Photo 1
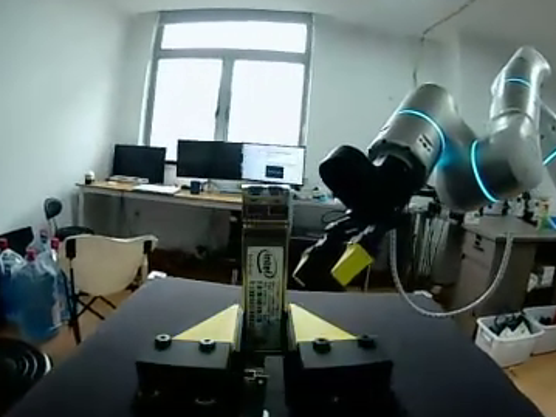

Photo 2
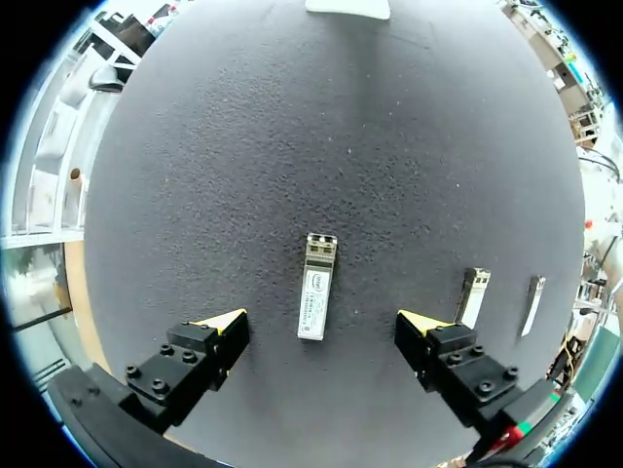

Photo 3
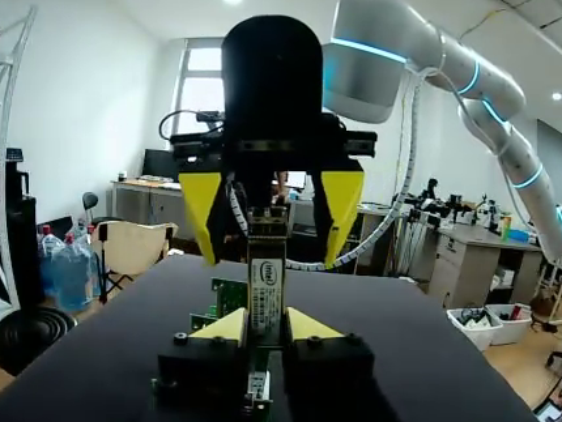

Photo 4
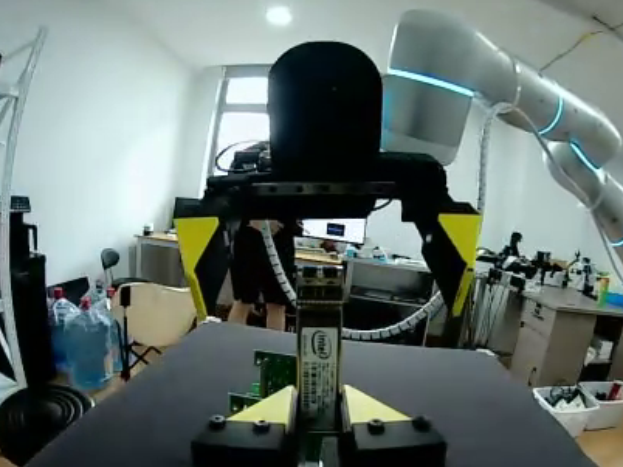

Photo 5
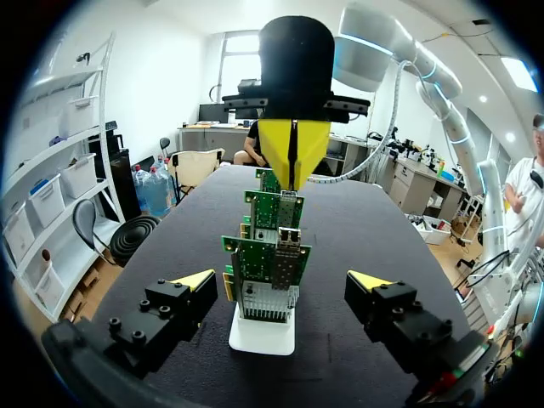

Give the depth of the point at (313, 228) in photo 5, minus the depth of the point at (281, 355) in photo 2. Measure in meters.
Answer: 0.29 metres
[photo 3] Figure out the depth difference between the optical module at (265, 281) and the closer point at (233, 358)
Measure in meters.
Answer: About 0.04 metres
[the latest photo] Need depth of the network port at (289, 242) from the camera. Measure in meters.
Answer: About 0.11 metres
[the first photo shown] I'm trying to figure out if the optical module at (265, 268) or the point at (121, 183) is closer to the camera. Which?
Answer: The optical module at (265, 268)
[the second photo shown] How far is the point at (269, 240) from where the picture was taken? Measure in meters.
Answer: About 0.10 metres
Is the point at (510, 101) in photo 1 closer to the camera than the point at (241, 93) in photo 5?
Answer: No
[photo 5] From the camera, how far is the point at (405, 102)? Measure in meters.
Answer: About 2.09 metres
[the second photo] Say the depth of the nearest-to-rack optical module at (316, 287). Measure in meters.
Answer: About 0.10 metres
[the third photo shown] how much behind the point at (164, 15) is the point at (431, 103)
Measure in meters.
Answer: About 0.54 metres
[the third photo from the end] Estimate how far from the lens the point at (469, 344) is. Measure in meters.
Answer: About 0.39 metres
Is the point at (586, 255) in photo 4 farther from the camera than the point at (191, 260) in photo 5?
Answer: Yes
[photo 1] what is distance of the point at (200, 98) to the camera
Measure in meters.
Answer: About 3.15 metres
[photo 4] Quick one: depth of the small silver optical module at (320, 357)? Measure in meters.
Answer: About 0.12 metres
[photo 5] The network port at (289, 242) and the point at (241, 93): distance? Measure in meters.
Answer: About 0.14 metres
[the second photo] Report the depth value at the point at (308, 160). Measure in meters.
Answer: About 0.10 metres
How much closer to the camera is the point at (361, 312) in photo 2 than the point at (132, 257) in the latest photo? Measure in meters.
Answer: 0.13 metres
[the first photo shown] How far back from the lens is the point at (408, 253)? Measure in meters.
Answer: About 2.74 metres
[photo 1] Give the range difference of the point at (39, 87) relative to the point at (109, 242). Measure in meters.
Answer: About 0.56 metres
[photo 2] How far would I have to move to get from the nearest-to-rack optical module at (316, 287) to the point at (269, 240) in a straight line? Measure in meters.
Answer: About 0.03 metres
